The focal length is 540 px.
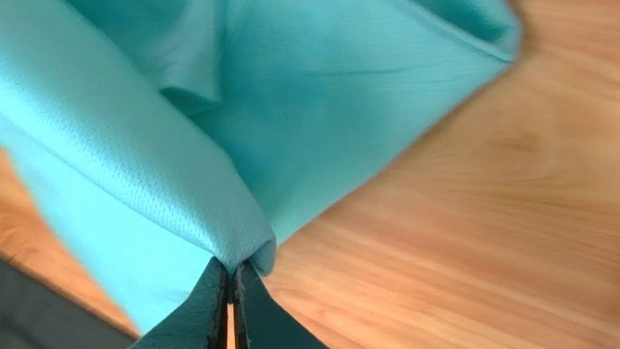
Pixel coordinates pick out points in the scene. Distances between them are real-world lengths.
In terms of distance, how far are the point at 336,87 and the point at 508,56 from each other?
0.06m

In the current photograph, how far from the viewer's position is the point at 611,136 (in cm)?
16.9

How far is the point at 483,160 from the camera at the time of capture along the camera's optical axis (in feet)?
0.62

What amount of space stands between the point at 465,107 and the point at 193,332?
0.13 metres

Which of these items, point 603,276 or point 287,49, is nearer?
point 603,276

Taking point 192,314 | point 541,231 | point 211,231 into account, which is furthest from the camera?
point 541,231

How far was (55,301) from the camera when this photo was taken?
33.9cm

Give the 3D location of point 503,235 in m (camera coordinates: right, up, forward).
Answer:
(0.065, -0.021, 0.192)

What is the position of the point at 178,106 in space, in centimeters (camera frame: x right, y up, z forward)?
(-5.3, 2.8, 21.4)

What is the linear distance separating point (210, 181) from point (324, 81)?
0.07 meters

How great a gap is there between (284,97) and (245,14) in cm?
3.5

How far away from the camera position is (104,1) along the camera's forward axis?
0.736ft

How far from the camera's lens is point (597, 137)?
0.560 ft

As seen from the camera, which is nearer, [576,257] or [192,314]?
[192,314]

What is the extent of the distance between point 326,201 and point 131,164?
89 mm

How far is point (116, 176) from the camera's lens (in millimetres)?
137

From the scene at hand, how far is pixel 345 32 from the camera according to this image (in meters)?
0.19

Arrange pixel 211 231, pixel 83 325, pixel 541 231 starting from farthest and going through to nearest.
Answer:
pixel 83 325, pixel 541 231, pixel 211 231

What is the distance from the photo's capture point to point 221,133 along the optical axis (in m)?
0.22

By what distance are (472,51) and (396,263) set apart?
84 millimetres

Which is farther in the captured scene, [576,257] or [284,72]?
[284,72]

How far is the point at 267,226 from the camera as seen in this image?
148 millimetres

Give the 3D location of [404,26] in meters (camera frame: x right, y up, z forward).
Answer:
(0.029, 0.047, 0.179)
